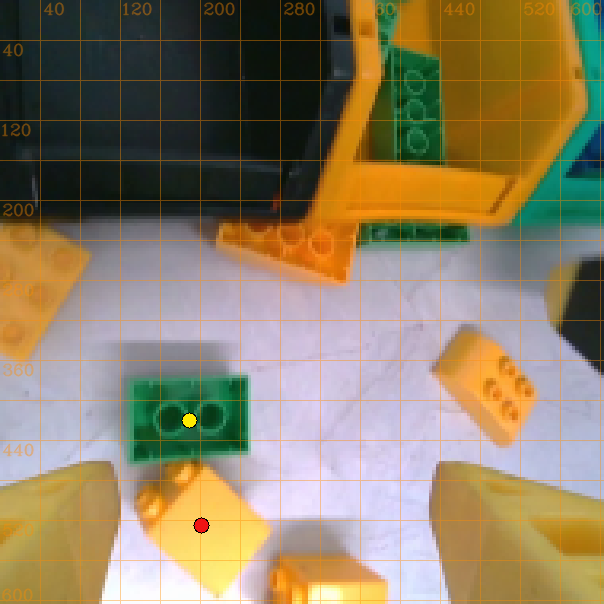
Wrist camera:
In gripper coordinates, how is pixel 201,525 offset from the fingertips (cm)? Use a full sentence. To land the fingertips on pixel 201,525, translate the gripper 2.6cm to the left, 8.0cm down and 5.9cm forward.
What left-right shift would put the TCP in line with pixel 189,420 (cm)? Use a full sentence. The TCP must translate sideways to align with pixel 189,420, by 3.4cm to the left.
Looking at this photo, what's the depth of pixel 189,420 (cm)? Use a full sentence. Looking through the camera, pixel 189,420 is about 19.8cm away.
